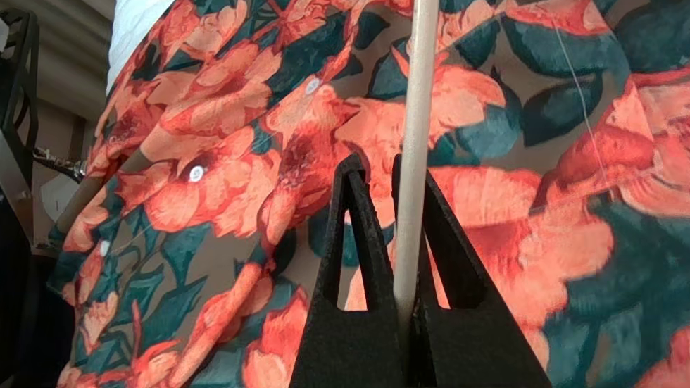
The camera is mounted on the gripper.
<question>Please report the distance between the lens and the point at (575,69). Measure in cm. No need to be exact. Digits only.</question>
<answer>20</answer>
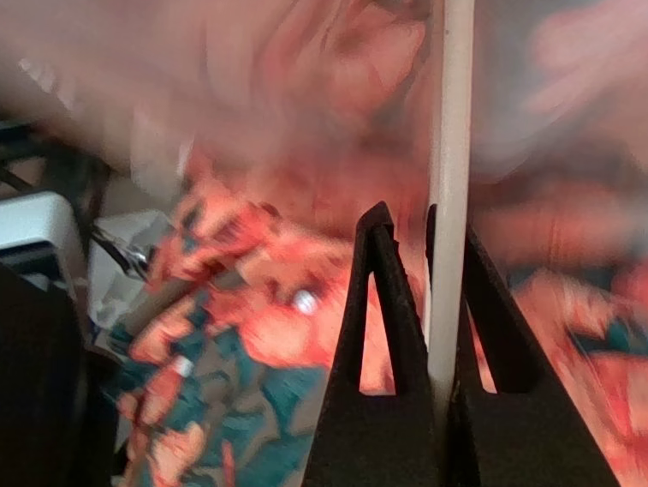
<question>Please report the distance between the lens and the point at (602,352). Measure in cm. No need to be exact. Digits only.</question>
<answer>23</answer>
